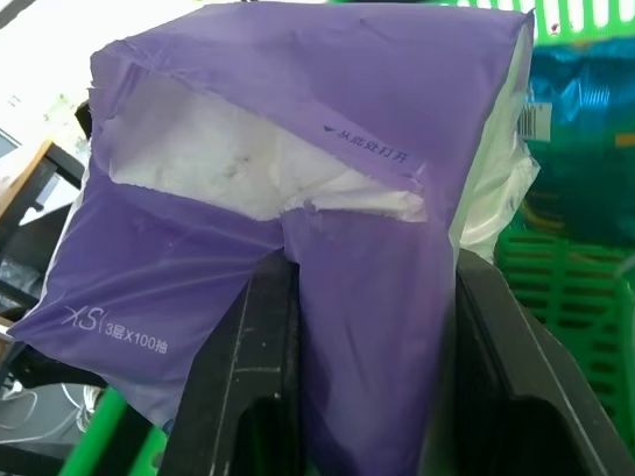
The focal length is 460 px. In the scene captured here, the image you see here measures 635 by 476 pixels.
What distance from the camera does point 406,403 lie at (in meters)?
0.063

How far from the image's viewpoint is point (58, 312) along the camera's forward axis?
0.111 metres

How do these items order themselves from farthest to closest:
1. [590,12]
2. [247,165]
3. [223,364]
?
[590,12], [247,165], [223,364]

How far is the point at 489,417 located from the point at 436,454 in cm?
1.2

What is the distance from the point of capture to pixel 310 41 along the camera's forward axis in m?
0.095

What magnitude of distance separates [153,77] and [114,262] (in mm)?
45

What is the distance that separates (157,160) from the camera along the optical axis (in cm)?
10.6

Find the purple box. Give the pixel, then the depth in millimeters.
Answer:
[301,221], 74 millimeters

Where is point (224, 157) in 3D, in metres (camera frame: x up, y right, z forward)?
(0.017, -0.019, 0.096)

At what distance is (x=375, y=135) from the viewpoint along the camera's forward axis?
7.4cm

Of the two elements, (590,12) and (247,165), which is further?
(590,12)

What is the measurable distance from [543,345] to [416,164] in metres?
0.031

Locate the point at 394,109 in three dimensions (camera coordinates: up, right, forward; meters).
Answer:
(0.022, 0.013, 0.078)

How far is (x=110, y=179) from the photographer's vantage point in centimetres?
11.5

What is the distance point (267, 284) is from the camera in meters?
0.074

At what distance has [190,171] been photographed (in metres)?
0.103

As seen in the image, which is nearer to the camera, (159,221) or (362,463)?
(362,463)

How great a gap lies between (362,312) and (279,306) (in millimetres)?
12
